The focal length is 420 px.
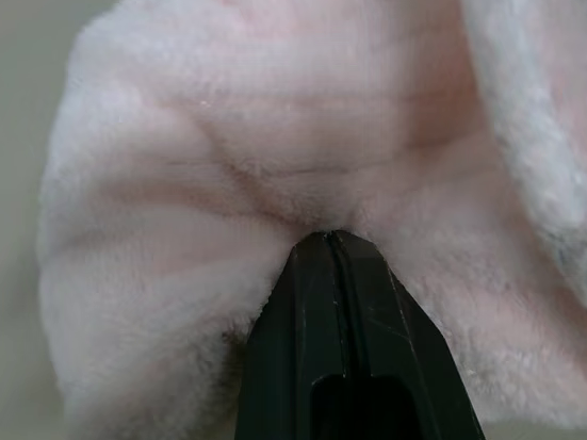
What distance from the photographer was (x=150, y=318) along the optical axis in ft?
0.242

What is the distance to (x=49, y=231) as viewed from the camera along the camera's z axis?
84 millimetres

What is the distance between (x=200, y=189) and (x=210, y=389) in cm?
4.1

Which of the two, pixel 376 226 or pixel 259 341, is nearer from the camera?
pixel 259 341

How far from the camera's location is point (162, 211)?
8.8 centimetres

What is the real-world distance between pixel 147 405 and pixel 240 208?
42mm

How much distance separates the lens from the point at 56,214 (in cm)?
8.3

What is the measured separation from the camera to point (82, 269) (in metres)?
0.081

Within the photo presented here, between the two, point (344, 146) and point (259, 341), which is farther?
point (344, 146)

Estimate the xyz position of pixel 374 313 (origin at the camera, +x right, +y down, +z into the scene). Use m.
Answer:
(0.012, 0.014, 0.065)

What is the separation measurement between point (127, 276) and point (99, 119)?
0.106 feet

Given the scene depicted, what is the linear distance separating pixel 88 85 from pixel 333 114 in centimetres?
5.2

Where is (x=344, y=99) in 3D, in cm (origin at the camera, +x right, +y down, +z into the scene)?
(1.0, -2.5, 8.5)

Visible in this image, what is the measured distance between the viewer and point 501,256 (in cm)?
7.8

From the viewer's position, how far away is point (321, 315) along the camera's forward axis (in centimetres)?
6.5

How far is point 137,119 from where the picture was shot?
0.278ft

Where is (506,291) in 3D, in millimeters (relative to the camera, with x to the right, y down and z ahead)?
(40, 13, 78)

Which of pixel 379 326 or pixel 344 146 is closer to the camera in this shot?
pixel 379 326

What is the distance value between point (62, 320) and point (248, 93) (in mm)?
57

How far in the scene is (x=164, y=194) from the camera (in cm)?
8.8

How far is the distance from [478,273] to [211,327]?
0.050 m
